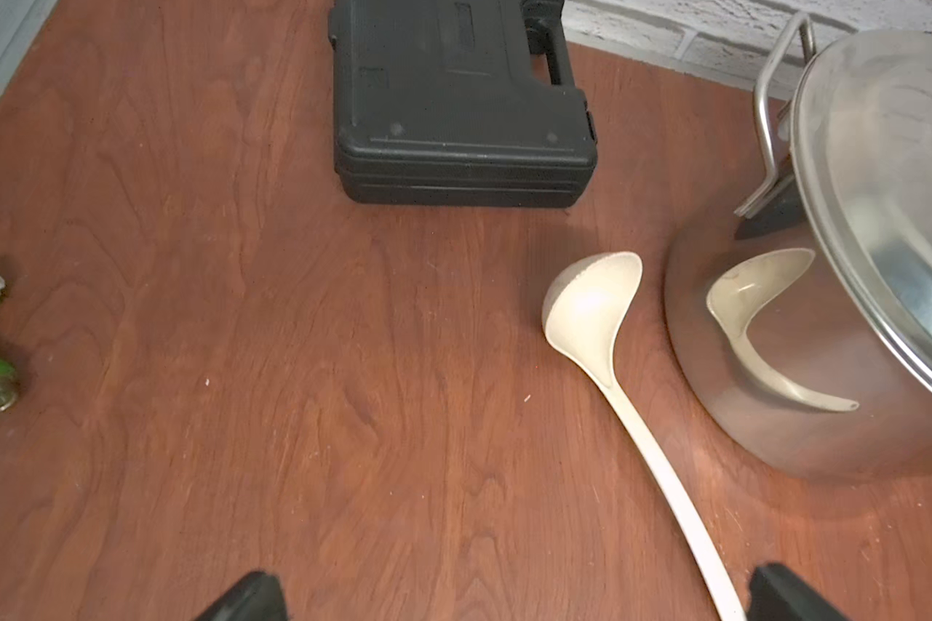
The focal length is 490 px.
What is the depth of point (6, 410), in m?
0.28
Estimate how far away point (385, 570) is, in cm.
29.2
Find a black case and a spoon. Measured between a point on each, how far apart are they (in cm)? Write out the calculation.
Black case: pixel (454, 130), depth ≈ 33.5 cm
Spoon: pixel (590, 294), depth ≈ 33.2 cm
Gap in the image plane ≈ 14.0 cm
Depth gap = 33.5 - 33.2 = 0.3 cm
Straight-line distance = √(gap in the image plane² + depth gap²) = √(14.0² + 0.3²) = 14.0 cm
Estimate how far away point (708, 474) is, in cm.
35.9
